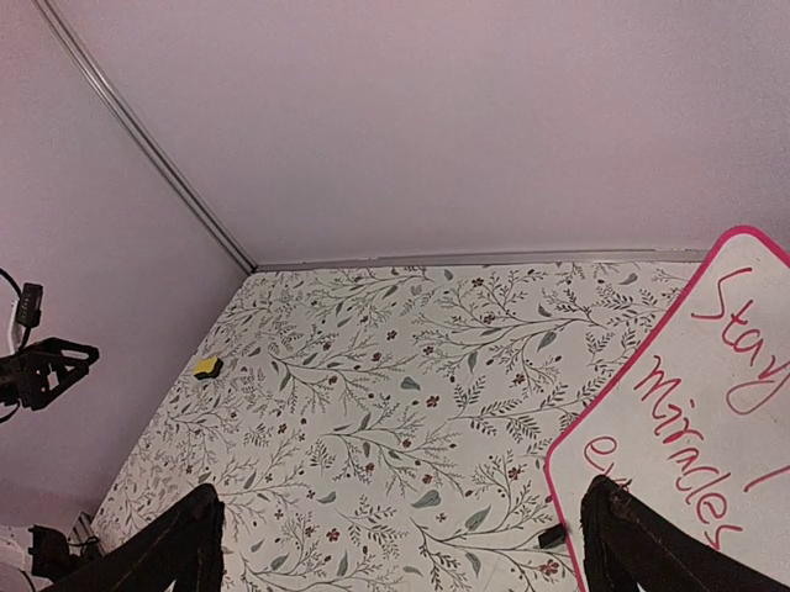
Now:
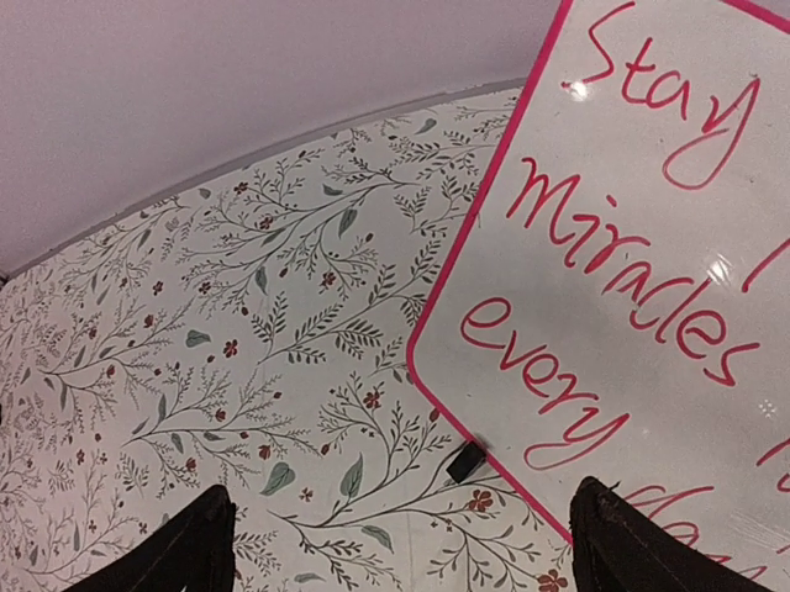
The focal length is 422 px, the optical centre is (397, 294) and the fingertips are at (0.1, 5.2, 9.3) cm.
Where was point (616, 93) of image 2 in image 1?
[719, 332]
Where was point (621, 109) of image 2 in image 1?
[718, 344]
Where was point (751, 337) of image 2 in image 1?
[739, 522]
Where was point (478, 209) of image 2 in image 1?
[620, 376]
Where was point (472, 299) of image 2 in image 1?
[598, 432]
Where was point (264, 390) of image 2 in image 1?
[445, 439]
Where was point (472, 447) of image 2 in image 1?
[559, 527]
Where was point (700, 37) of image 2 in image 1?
[781, 310]
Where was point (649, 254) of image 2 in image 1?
[700, 445]
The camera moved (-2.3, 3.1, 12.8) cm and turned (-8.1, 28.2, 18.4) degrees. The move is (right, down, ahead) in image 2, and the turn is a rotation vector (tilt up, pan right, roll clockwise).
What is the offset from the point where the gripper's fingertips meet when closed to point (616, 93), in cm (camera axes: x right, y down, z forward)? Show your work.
Match in image 1: (719, 332)
Lens distortion: too large to triangulate
Depth: about 15.5 cm
Right of the camera: about 9.7 cm
Down from the camera: about -9.0 cm
From the fingertips = (right, down, depth) - fingertips = (9.7, -9.0, 15.5) - (0.1, 5.2, 9.3) = (9.6, -14.2, 6.2) cm
Would the fingertips close on that exact spot? no
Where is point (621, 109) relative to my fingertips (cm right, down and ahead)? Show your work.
Match in image 1: (718, 344)
Lens distortion: too large to triangulate
Depth: about 15.5 cm
Right of the camera: about 9.9 cm
Down from the camera: about -8.2 cm
From the fingertips = (right, down, depth) - fingertips = (9.9, -8.2, 15.5) - (0.1, 5.2, 9.3) = (9.8, -13.4, 6.2) cm
Would the fingertips close on that exact spot? no
